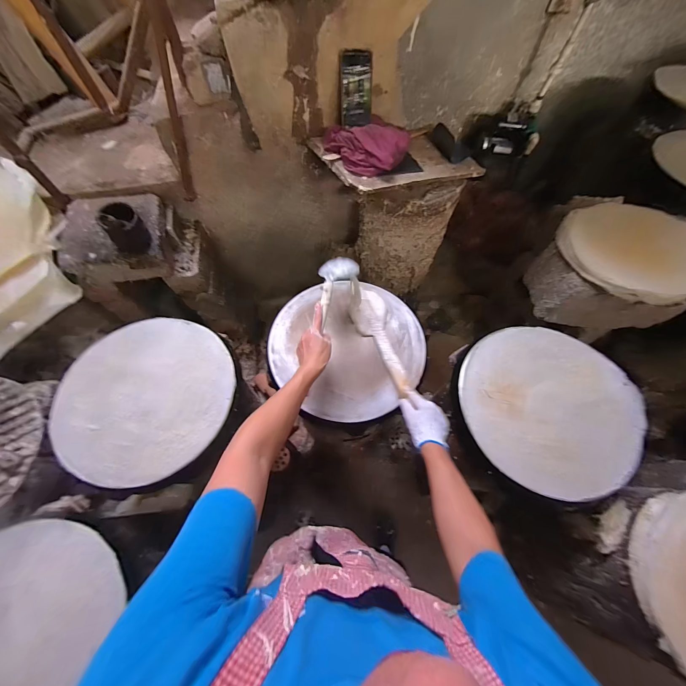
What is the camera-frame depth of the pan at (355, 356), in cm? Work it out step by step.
Edges: (266, 353), (426, 353)
Physical span across the view: about 40.8 cm
Apparent span = 426 - 266 = 160 px
Focal length: about 290 px
Distance from the camera = focal length * physical span / apparent span = 290 * 40.8 / 160 = 74.0 cm
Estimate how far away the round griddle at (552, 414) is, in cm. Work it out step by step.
Edges: (460, 413), (646, 413)
Physical span across the view: about 42.6 cm
Apparent span = 646 - 460 = 186 px
Distance from the camera = focal length * physical span / apparent span = 290 * 42.6 / 186 = 66.4 cm
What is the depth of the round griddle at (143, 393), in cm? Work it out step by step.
Edges: (51, 403), (232, 403)
Physical span across the view: about 42.4 cm
Apparent span = 232 - 51 = 181 px
Distance from the camera = focal length * physical span / apparent span = 290 * 42.4 / 181 = 67.9 cm
